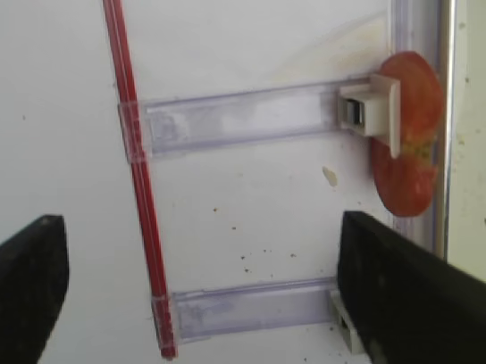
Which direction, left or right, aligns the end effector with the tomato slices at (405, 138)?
right
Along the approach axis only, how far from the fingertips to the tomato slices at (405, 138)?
10.8 cm
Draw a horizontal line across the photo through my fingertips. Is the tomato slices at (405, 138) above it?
yes
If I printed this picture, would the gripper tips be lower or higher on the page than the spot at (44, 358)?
higher
